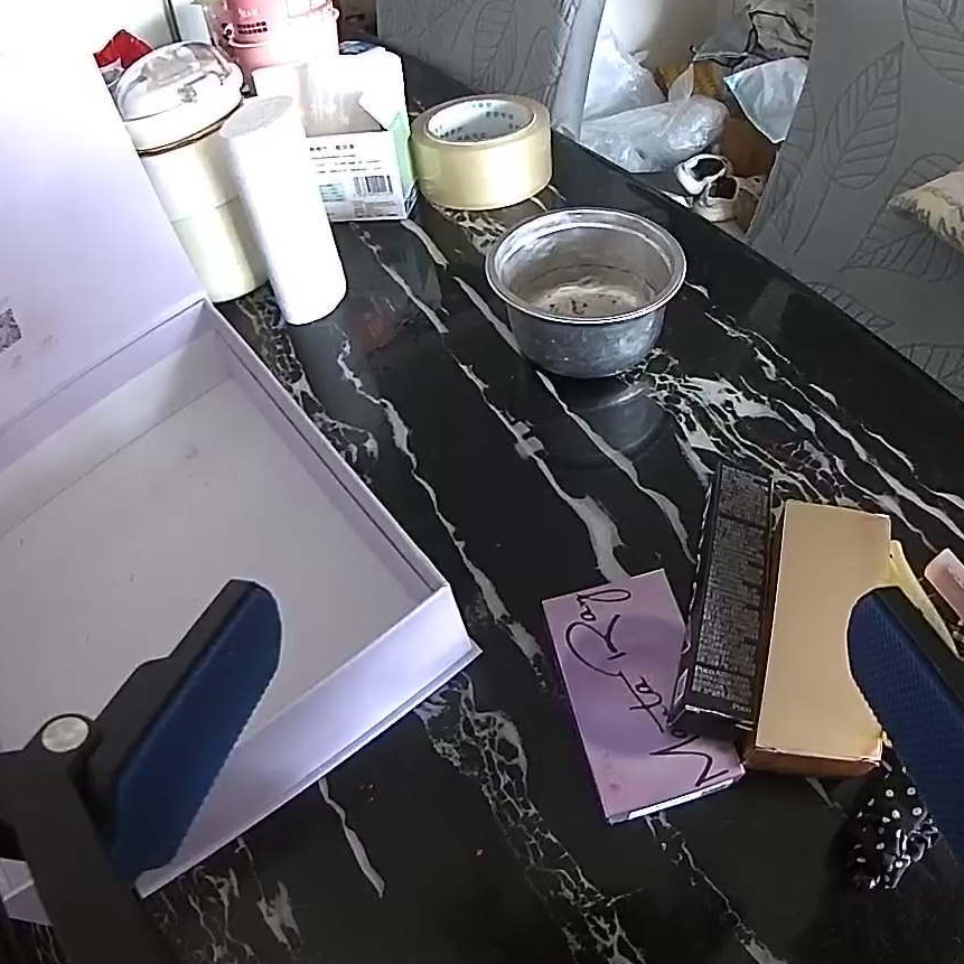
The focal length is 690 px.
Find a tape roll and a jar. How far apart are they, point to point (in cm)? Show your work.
Tape roll: pixel (483, 150), depth ~ 44.9 cm
Jar: pixel (186, 167), depth ~ 33.9 cm
Offset in the image plane ~ 16.6 cm
Depth offset = 44.9 - 33.9 = 11.0 cm
Distance = sqrt(offset in the image plane**2 + depth offset**2) = sqrt(16.6**2 + 11.0**2) = 19.9 cm
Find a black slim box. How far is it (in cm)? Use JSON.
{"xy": [729, 593], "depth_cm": 23.8}
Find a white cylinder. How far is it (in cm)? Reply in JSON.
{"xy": [287, 212], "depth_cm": 35.3}
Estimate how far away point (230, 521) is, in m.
0.299
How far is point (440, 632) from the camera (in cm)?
22.8
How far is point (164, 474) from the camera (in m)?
0.318
